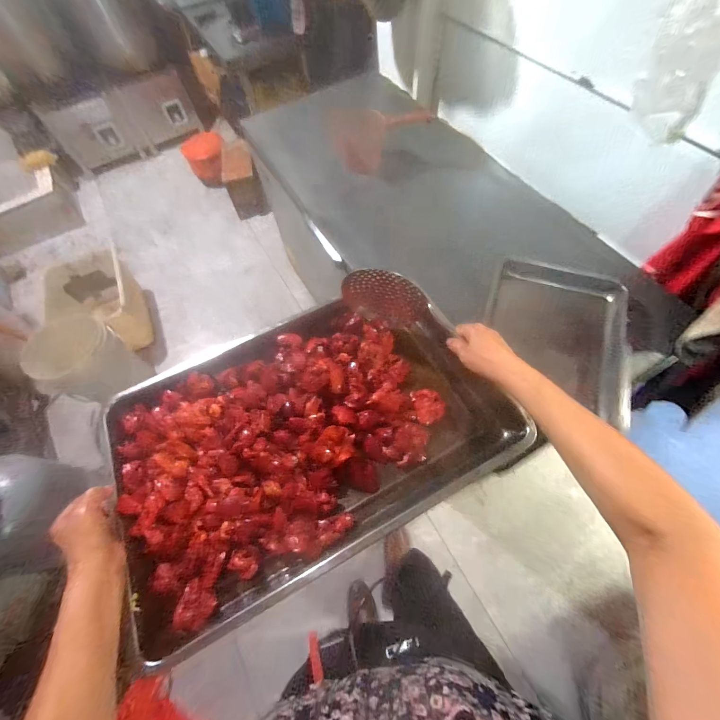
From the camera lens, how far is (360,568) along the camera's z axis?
1298 mm

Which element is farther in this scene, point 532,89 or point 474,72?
point 474,72

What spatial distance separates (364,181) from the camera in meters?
1.060

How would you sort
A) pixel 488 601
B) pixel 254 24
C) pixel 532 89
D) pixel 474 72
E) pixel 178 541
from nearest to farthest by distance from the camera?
pixel 178 541 < pixel 532 89 < pixel 474 72 < pixel 488 601 < pixel 254 24

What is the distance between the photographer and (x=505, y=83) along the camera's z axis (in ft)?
3.383

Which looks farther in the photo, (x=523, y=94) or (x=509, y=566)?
(x=509, y=566)

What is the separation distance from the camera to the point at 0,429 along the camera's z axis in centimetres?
146.8

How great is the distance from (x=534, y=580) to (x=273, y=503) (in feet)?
4.276

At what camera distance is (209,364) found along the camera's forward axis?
58.4 centimetres

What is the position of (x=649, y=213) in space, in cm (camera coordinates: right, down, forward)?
(76.8, -39.0, 87.4)

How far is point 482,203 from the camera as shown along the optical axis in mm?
1059

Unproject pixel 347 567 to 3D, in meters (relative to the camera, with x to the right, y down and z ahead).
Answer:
(-0.048, 0.825, 1.306)

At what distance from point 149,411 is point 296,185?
845 mm

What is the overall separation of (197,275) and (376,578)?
1.871m

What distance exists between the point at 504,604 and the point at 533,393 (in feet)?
4.264

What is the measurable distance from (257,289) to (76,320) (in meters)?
0.921

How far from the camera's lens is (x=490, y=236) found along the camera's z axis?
1.090 meters

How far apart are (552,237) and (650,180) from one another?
241 mm

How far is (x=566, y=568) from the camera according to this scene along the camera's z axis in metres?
1.252

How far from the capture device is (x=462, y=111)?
1.247 metres

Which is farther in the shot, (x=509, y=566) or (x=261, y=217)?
(x=261, y=217)

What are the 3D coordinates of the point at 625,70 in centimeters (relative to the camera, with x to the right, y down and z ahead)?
(61.8, -67.5, 76.7)

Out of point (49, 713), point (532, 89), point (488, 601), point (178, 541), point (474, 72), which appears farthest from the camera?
point (488, 601)
